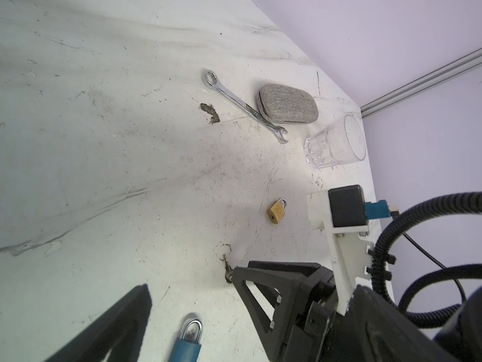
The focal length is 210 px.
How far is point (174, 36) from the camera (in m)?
0.269
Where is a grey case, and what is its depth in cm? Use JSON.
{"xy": [286, 105], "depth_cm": 34.5}
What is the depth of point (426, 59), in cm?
57.1
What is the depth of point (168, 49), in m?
0.258
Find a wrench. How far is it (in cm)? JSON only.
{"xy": [211, 79], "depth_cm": 29.0}
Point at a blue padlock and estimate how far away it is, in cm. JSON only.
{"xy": [186, 349], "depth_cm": 18.9}
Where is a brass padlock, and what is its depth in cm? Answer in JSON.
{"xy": [276, 212], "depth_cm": 30.9}
